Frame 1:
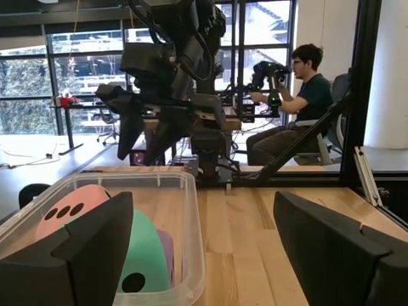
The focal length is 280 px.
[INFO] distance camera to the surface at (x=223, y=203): 64.8 centimetres
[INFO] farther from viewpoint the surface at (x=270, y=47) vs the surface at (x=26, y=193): The surface at (x=270, y=47)
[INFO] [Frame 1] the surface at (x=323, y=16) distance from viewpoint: 394.2 centimetres
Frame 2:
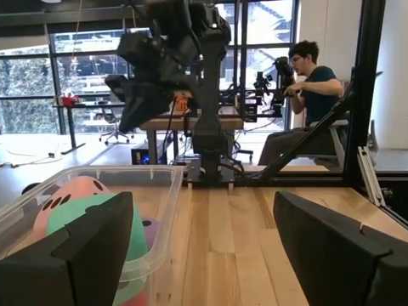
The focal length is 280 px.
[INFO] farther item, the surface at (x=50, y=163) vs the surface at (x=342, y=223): The surface at (x=50, y=163)
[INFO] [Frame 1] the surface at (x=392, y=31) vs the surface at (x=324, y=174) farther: The surface at (x=392, y=31)
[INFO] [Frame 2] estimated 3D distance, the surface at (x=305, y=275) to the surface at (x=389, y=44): 454.2 centimetres
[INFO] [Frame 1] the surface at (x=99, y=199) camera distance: 27.3 centimetres
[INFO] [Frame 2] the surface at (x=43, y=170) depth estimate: 347.9 centimetres
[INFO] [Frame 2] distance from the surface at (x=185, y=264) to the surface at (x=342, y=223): 38.7 centimetres
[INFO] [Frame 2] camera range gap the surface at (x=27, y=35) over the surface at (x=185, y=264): 365.3 centimetres
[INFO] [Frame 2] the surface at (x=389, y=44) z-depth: 370.9 centimetres
